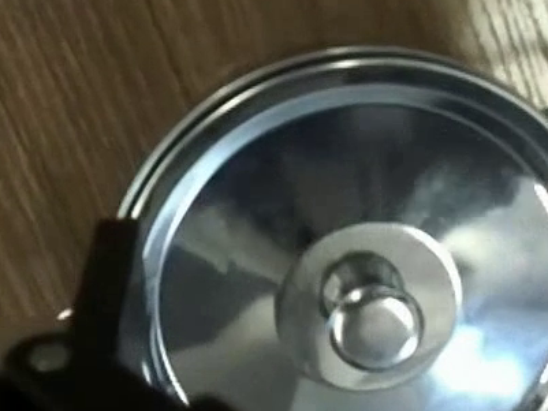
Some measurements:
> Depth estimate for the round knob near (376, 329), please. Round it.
Close to 7 in.
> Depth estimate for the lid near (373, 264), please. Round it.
Close to 8 in.
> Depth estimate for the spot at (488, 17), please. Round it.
Close to 8 in.
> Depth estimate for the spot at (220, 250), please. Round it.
Close to 8 in.
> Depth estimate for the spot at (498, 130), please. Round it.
Close to 8 in.
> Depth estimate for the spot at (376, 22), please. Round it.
Close to 8 in.
